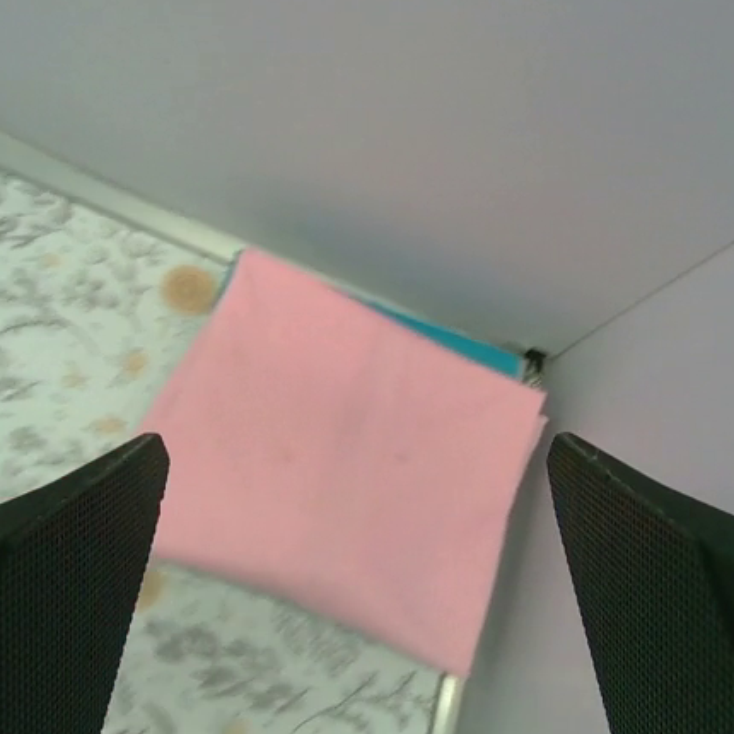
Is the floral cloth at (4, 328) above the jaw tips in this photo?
Yes.

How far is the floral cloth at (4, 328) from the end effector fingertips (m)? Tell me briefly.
Estimated at 0.372 m.

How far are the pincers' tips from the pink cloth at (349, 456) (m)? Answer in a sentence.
I estimate 0.297 m.

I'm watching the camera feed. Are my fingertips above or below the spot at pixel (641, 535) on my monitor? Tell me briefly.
The fingertips appear above the spot at pixel (641, 535) in the camera image.

